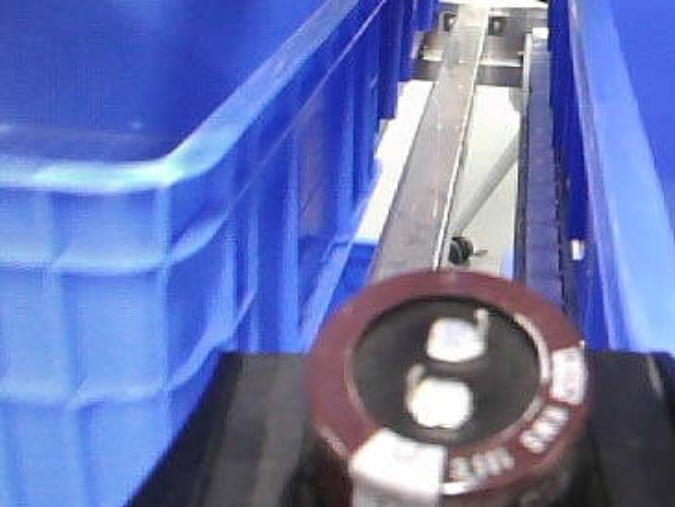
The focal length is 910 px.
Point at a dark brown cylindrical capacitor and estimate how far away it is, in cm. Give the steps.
Location: (446, 376)
Endpoints: (317, 457), (576, 457)
Size in pixels = 576 - 317 = 259 px
True size ≈ 2.5 cm
Depth = focal length · true size / size in pixels = 910 · 2.5 / 259 = 8.8 cm
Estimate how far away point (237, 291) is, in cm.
34.0
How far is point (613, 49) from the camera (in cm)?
39.7
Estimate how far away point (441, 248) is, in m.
0.530
